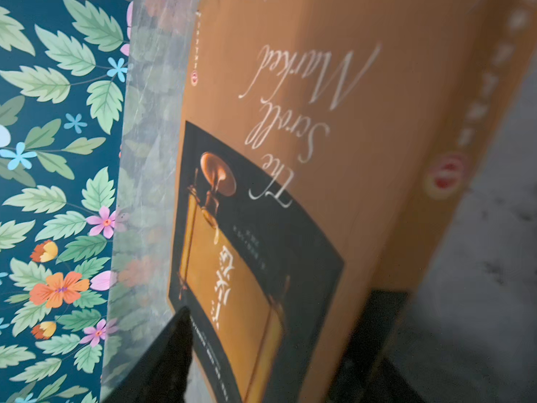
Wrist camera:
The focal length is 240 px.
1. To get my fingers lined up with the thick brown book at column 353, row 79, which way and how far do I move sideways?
Around 3.0 cm to the right.
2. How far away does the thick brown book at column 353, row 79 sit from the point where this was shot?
Looks like 7.7 cm.
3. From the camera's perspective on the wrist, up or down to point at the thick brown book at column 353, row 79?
That's a move up.
